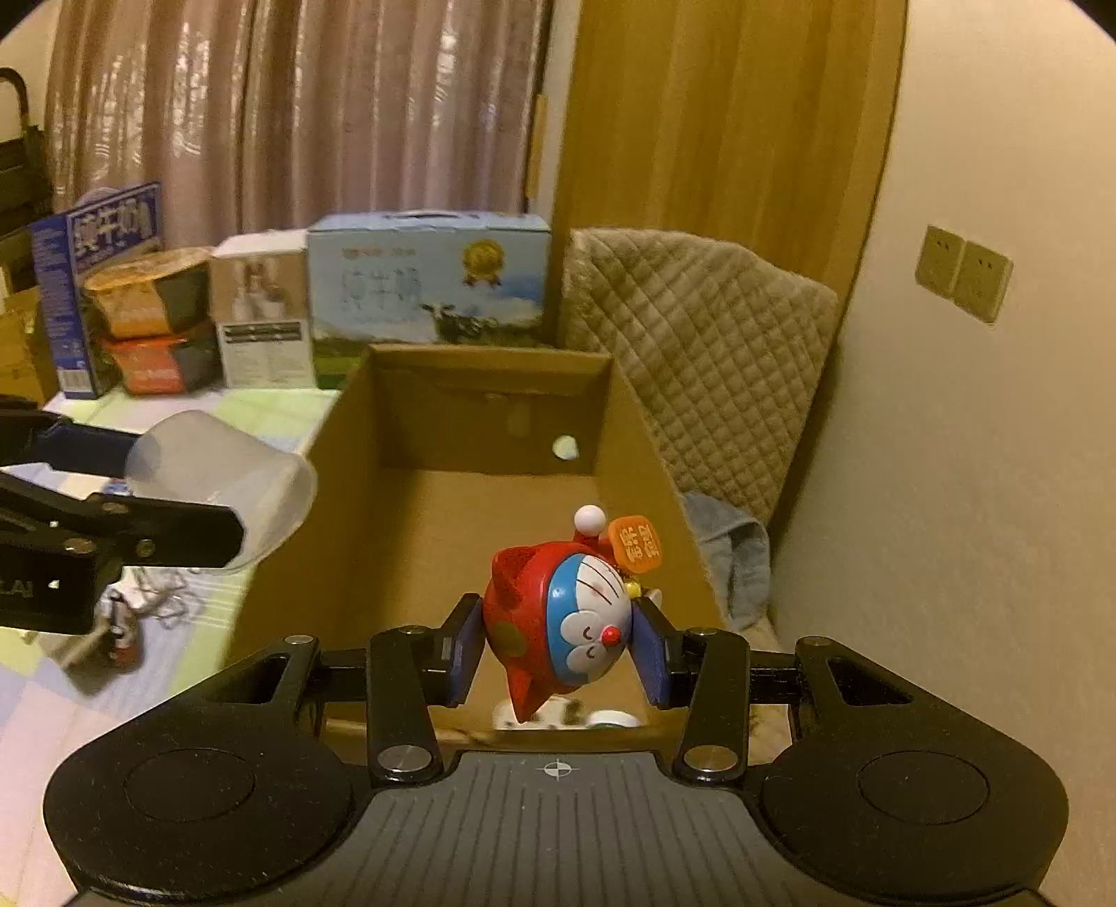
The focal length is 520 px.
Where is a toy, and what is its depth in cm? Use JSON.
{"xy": [556, 599], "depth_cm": 12.1}
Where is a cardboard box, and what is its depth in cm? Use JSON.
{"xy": [409, 275], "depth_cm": 52.1}
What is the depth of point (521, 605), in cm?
12.3
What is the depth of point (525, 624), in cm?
12.2
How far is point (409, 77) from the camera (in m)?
1.07
